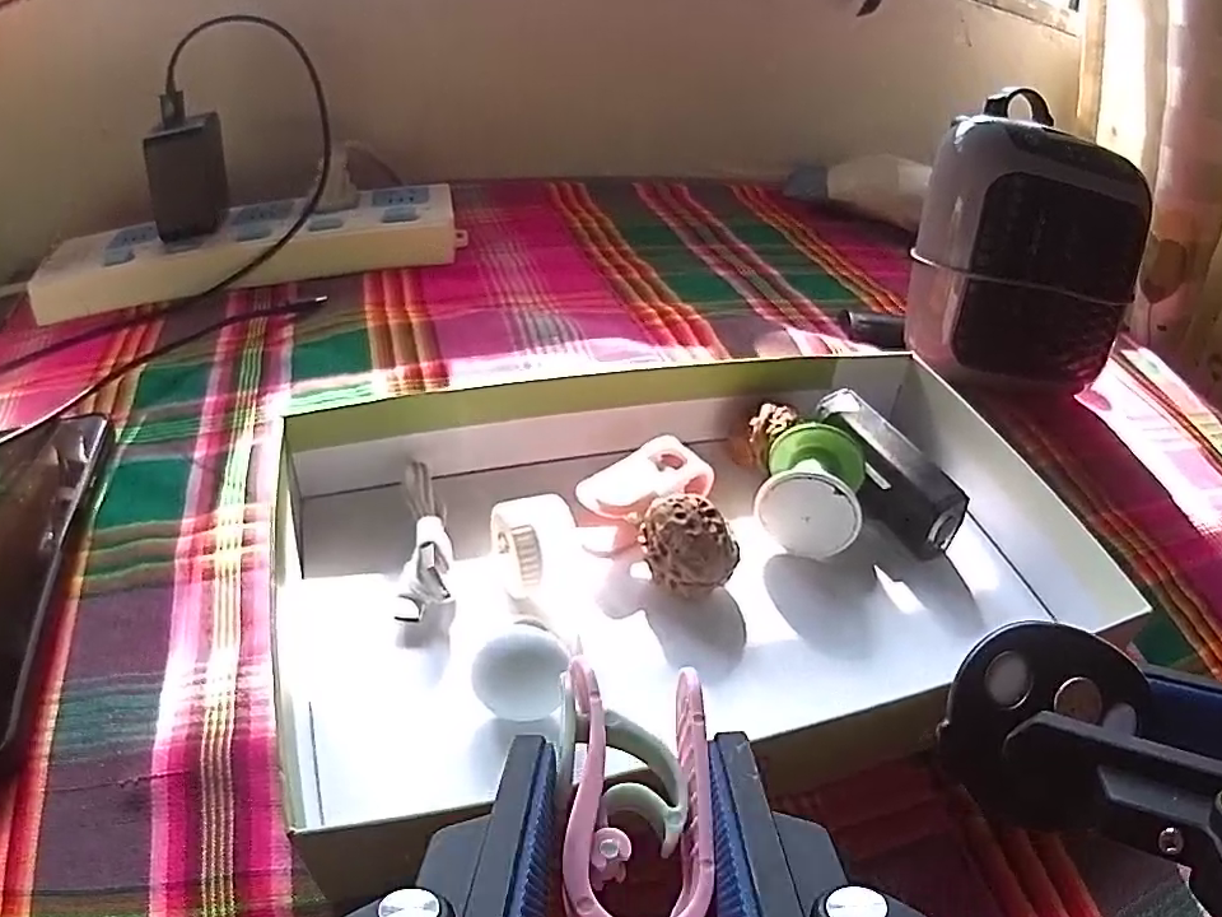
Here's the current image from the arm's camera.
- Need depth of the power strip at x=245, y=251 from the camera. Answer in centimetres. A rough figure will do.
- 36 centimetres.
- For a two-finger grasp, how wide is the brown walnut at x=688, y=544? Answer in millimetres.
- 26 millimetres.
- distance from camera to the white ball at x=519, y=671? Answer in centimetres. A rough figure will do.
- 19 centimetres.
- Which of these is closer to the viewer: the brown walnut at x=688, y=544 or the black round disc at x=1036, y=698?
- The black round disc.
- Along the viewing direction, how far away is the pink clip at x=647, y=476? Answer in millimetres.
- 242 millimetres.
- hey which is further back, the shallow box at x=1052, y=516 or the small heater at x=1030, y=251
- The small heater.
